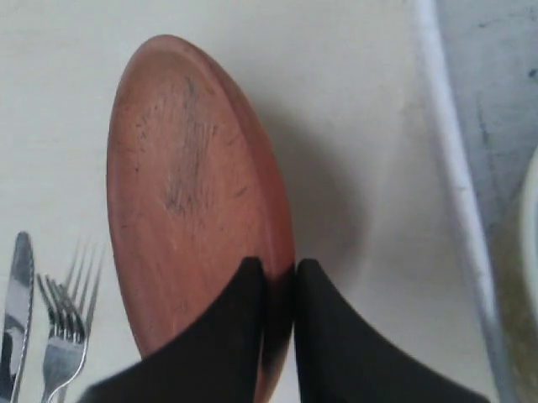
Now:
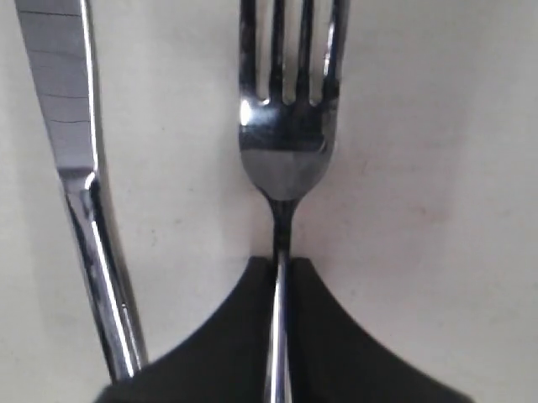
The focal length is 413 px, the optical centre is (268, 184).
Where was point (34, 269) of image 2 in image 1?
out of view
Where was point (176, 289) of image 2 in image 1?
out of view
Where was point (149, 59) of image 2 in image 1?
[41, 366]
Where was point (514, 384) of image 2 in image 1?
out of view
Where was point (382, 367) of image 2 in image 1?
on the gripper
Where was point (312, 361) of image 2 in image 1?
on the gripper
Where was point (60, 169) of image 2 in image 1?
out of view
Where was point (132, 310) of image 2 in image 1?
out of view
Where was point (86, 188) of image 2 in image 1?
out of view
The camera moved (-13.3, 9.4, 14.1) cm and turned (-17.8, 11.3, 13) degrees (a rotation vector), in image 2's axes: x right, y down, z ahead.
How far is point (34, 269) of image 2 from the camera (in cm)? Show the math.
Match in image 1: out of view, so can't triangulate
Depth ≈ 12.4 cm
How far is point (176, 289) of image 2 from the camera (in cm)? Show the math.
Match in image 1: out of view, so can't triangulate
Depth ≈ 12.4 cm
